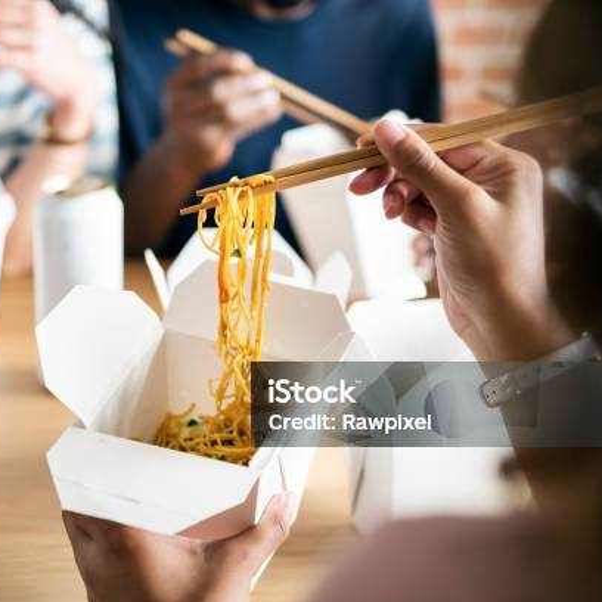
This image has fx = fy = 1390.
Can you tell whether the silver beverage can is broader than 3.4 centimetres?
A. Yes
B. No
A
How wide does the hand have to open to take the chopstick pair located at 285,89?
2.3 centimetres
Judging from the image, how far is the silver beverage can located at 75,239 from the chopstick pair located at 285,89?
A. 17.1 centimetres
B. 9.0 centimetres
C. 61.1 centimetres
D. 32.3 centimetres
D
